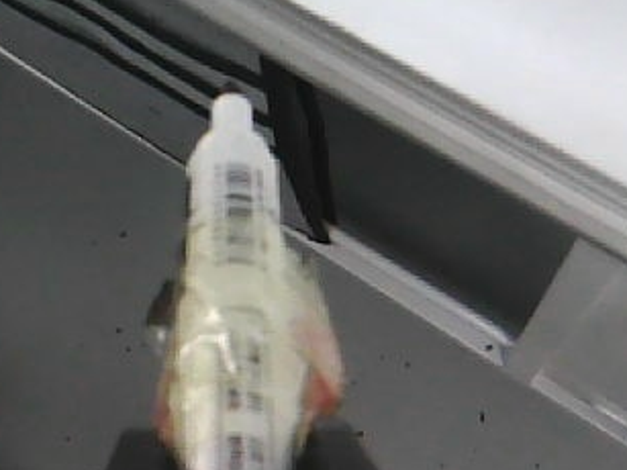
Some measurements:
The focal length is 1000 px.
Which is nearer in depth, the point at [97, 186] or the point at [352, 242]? point at [352, 242]
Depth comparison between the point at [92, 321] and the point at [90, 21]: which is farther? point at [92, 321]
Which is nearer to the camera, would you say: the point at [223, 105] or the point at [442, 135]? point at [223, 105]
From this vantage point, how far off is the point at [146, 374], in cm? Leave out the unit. 109.5
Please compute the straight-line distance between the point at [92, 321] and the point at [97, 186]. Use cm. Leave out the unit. 16.2
